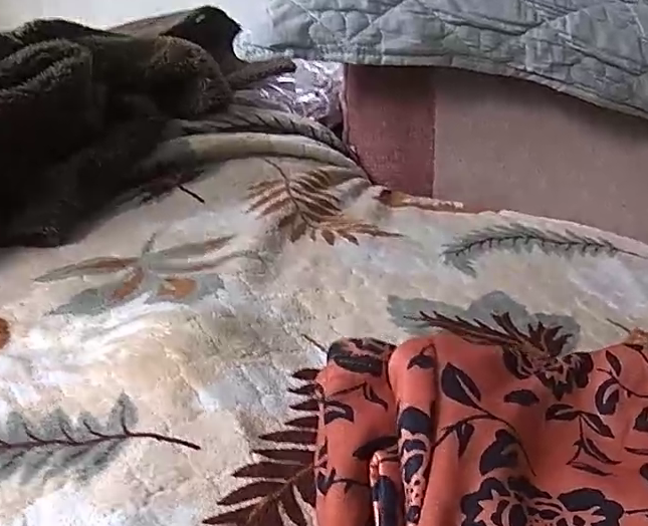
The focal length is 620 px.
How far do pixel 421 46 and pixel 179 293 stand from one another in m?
0.382

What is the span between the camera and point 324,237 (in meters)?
0.538

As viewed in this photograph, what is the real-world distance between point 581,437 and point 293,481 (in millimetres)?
150

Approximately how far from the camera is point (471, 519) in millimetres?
213

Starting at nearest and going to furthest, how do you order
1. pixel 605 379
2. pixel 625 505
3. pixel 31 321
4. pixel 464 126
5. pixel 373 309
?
pixel 625 505
pixel 605 379
pixel 31 321
pixel 373 309
pixel 464 126

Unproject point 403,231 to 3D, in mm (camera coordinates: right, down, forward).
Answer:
(74, -32, 577)

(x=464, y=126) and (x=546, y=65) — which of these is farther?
(x=464, y=126)

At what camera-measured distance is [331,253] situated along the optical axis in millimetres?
512

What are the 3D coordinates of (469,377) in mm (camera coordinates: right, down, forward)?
(68, 49, 280)

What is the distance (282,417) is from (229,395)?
31 millimetres

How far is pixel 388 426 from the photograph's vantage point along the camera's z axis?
0.265 metres

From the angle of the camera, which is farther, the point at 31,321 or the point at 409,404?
the point at 31,321

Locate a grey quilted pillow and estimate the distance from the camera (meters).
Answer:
(522, 10), 0.590 meters

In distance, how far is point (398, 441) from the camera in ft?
0.810

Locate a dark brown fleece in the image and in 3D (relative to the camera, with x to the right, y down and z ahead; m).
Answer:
(11, 160), at (-0.263, -0.104, 0.493)

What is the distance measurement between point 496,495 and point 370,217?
390mm

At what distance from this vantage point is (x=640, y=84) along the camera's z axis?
0.592 m

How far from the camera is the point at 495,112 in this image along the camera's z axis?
676 mm

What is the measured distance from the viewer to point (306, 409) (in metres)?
0.335
